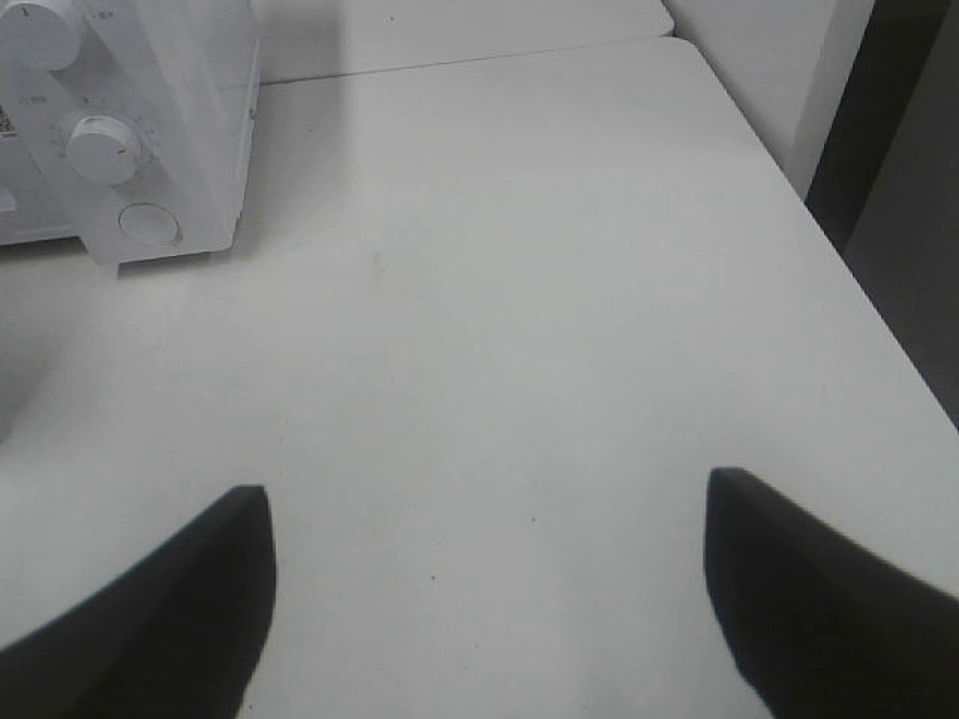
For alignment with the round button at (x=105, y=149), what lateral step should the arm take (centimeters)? left: 20.9 cm
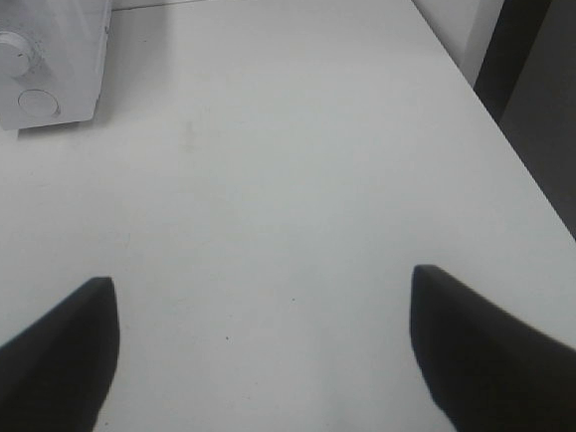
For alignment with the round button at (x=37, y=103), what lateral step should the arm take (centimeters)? left: 21.0 cm
